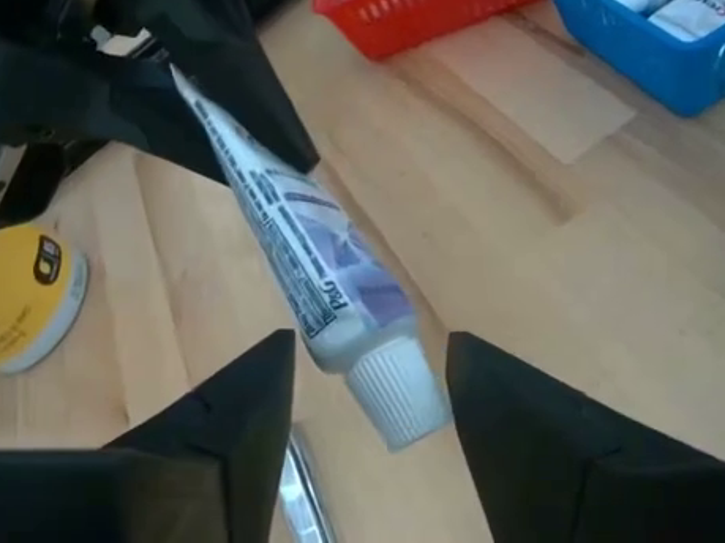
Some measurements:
Not the length, the width: how wide is the white cap at 394,385, in centimeters?

1.5 centimeters

Tell me the distance from the viewpoint to the tube at 348,300. I need it in centimeters.

10.0 centimeters

